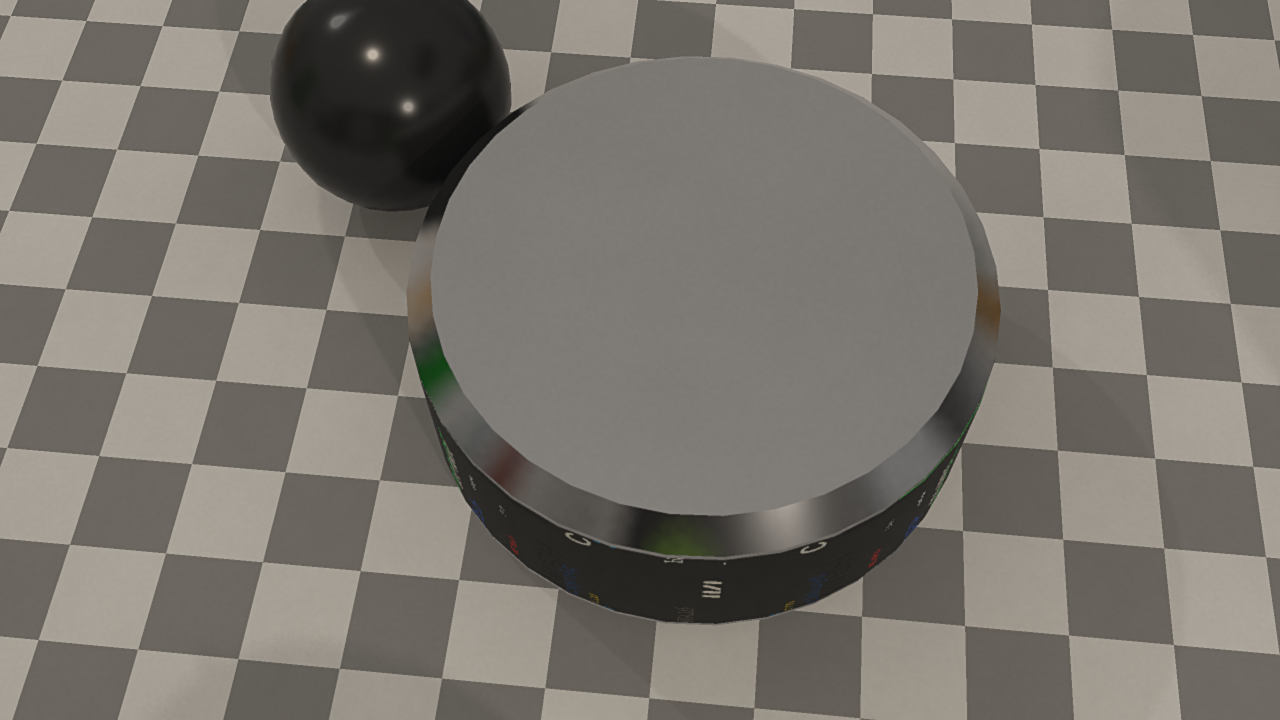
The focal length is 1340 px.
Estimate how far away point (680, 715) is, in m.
0.193
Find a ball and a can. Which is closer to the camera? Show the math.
Ball: pixel (386, 95), depth ~ 20.6 cm
Can: pixel (702, 335), depth ~ 18.4 cm
Comparison: 18.4 < 20.6
Closer to the camera: can
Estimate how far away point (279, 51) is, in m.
0.215
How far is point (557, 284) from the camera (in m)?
0.188
